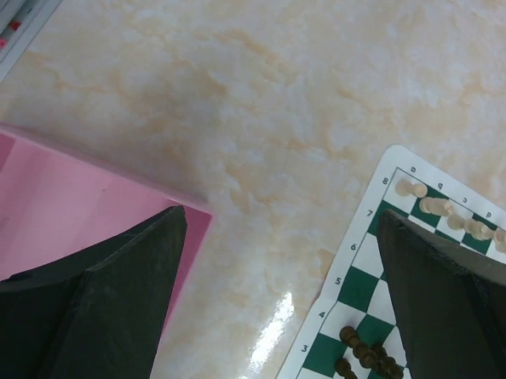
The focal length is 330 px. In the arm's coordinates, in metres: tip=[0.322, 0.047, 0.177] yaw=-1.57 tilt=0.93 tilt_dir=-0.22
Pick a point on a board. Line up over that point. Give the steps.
Board: at (354, 297)
Spot straight below the gripper: (232, 200)
Gap right in the picture ≈ 0.122 m
Gap up in the picture ≈ -0.101 m
Picture right, in the arm's axes = (cos(yaw), sin(yaw)) = (cos(-1.57), sin(-1.57)) = (0.001, -1.000)
Picture up, in the arm's axes = (-sin(yaw), cos(yaw)) = (1.000, 0.001)
Move = gap right × picture right + gap up × picture up = 0.122 × (0.001, -1.000) + (-0.101) × (1.000, 0.001) = (-0.101, -0.122) m
Goal = tip + move = (0.322, 0.047) + (-0.101, -0.122) = (0.221, -0.075) m
Length of the move = √((-0.101)² + (-0.122)²) = 0.158 m
Already lined up (within 0.02 m)? 0.158 ≥ 0.02, so no
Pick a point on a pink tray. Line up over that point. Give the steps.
Pink tray: at (66, 200)
Spot straight below the gripper: (232, 200)
Gap right in the picture ≈ -0.136 m
Gap up in the picture ≈ 0.002 m
Picture right, in the arm's axes = (cos(yaw), sin(yaw)) = (cos(-1.57), sin(-1.57)) = (0.001, -1.000)
Picture up, in the arm's axes = (-sin(yaw), cos(yaw)) = (1.000, 0.001)
Move = gap right × picture right + gap up × picture up = -0.136 × (0.001, -1.000) + 0.002 × (1.000, 0.001) = (0.002, 0.136) m
Goal = tip + move = (0.322, 0.047) + (0.002, 0.136) = (0.324, 0.183) m
Length of the move = √(0.002² + 0.136²) = 0.136 m
Already lined up (within 0.02 m)? 0.136 ≥ 0.02, so no
